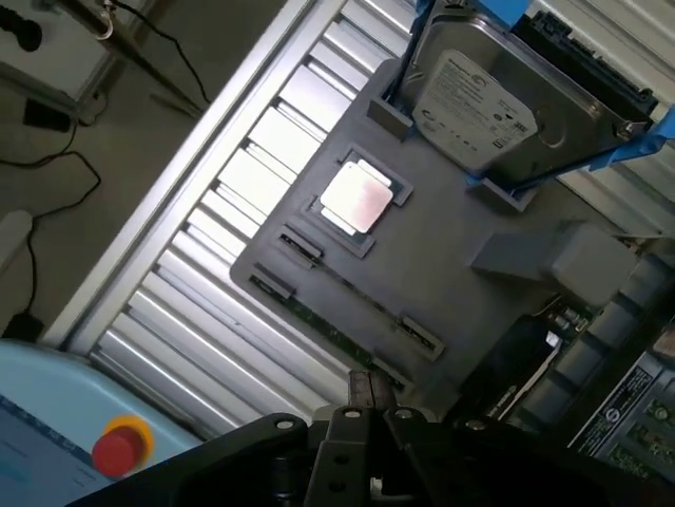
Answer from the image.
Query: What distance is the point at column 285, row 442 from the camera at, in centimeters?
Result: 9.6cm
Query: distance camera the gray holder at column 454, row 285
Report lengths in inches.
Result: 12.3in
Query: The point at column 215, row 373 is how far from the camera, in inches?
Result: 13.0in
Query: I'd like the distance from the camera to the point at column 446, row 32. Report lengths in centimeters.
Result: 18.2cm
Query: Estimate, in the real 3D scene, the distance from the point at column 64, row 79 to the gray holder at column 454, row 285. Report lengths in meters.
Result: 1.152m
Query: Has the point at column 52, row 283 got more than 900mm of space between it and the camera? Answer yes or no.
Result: yes
